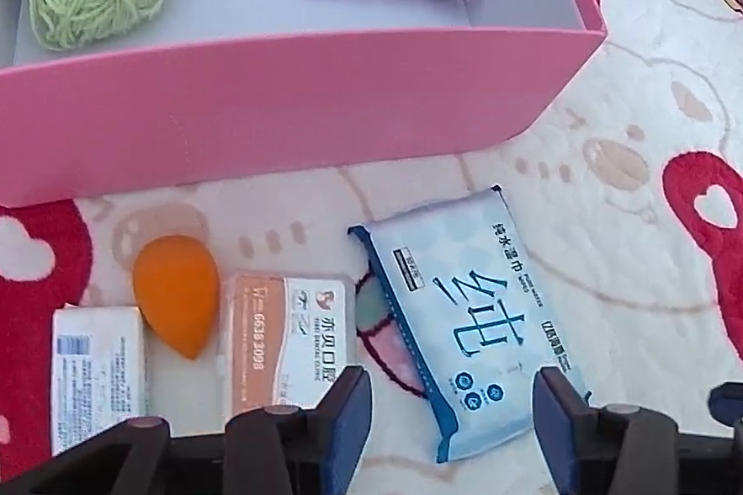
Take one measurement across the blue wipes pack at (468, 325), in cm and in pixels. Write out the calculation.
Actual size ≈ 12.1 cm
Opposite edges: (412, 209), (522, 435)
Apparent size = √((522 − 412)² + (435 − 209)²) = 251 px
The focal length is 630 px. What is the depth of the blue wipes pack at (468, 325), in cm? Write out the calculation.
Depth = focal length × actual size / apparent size = 630 × 12.1 / 251 = 30.4 cm
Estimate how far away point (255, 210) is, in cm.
29.7
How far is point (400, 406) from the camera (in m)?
0.284
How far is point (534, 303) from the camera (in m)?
0.304
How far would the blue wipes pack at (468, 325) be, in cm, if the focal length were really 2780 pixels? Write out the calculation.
Depth = focal length × actual size / apparent size = 2780 × 12.1 / 251 = 134.0 cm
